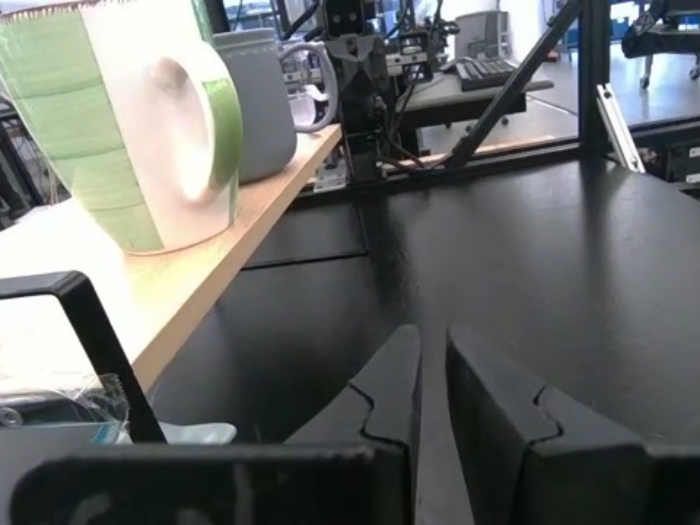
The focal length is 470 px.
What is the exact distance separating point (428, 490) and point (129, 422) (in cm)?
16.1

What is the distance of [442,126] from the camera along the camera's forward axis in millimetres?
1099

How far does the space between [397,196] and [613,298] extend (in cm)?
37.8

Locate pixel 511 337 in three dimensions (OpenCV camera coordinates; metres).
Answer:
(0.121, 0.056, 0.344)

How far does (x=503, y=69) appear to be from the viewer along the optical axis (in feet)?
3.541

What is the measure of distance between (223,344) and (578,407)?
0.387 m

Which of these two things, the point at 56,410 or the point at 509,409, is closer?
the point at 509,409

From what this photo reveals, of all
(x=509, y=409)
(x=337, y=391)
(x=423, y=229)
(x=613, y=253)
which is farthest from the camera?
(x=423, y=229)

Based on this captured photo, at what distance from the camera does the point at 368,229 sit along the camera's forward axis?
59.3 centimetres

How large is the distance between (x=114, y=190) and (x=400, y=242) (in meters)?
0.371

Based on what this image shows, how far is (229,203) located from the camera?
22.7cm

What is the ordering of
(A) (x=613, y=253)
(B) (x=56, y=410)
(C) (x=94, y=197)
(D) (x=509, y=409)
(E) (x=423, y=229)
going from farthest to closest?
(E) (x=423, y=229), (A) (x=613, y=253), (C) (x=94, y=197), (B) (x=56, y=410), (D) (x=509, y=409)

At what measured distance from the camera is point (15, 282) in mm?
151

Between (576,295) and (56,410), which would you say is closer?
(56,410)

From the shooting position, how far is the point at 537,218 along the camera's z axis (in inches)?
20.66

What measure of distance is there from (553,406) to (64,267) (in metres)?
0.239

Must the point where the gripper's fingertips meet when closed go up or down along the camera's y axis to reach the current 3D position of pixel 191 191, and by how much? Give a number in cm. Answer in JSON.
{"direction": "up", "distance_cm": 4.9}

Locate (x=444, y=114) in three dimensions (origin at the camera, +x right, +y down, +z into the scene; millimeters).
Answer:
(220, -343, 1082)

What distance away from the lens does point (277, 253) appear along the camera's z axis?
0.582 m

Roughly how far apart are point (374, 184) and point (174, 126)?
1.810 ft

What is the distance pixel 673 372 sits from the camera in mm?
277

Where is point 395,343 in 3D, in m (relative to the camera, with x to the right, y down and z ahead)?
(0.009, 0.016, 0.094)

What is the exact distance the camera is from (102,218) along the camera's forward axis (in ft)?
0.694

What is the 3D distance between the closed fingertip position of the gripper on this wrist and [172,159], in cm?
13.6

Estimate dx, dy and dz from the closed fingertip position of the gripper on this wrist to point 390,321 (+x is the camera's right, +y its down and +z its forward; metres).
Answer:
(0.015, 0.030, 0.291)

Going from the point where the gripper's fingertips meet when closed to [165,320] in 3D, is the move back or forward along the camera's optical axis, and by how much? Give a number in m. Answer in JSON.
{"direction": "forward", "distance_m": 0.064}
